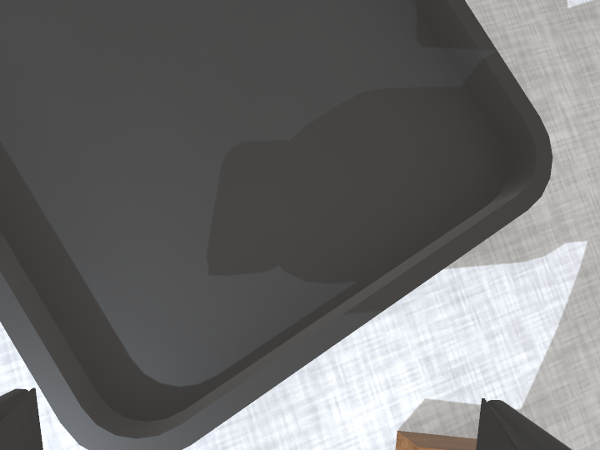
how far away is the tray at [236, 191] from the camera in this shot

It's about 7.1 inches away.

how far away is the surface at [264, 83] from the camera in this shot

It's about 7.5 inches away.

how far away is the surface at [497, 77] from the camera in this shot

It's about 7.4 inches away.

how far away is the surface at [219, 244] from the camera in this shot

It's about 7.0 inches away.

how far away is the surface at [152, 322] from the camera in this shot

It's about 6.6 inches away.

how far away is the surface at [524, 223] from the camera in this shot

It's about 8.1 inches away.

